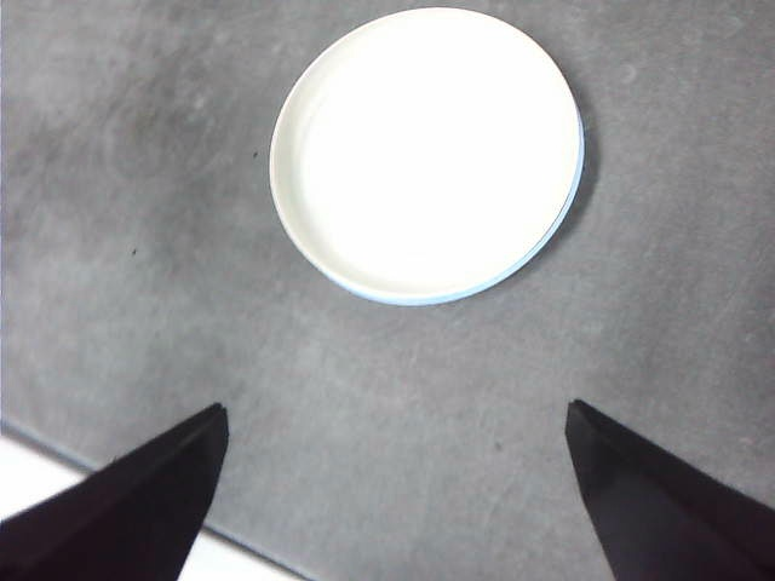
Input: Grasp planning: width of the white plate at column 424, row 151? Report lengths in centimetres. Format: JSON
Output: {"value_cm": 20.7}
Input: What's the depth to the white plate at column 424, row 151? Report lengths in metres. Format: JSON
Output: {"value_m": 0.387}
